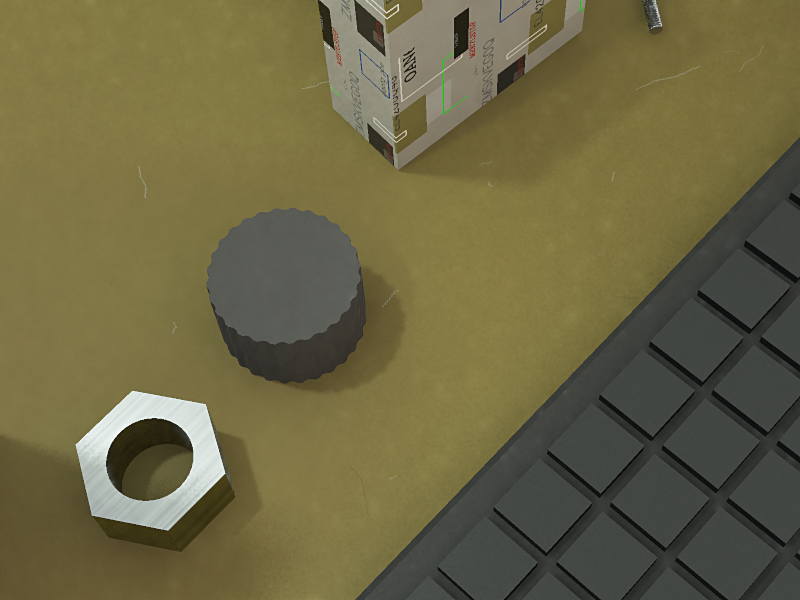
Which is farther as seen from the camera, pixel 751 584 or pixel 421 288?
pixel 421 288

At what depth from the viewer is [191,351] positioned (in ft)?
1.169

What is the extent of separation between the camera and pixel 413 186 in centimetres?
37.7

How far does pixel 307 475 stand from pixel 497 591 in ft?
0.194

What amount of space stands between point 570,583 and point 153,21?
0.680ft

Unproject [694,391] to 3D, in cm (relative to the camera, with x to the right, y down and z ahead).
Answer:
(7.0, 2.2, 32.8)

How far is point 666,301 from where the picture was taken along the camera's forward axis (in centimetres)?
34.2

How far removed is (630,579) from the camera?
307 mm

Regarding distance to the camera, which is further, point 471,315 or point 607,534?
point 471,315

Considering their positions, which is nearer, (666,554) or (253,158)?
(666,554)

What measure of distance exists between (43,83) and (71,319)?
7.8 cm

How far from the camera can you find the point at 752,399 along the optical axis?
1.069ft

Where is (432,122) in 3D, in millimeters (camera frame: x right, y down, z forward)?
(9, -48, 373)

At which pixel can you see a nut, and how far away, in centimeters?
[140,434], 33.6 centimeters

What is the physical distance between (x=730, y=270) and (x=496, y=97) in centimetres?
8.8

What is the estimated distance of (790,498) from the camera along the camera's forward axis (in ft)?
1.032

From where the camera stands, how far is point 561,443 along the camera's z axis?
323 millimetres

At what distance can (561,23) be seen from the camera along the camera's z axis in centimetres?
38.5
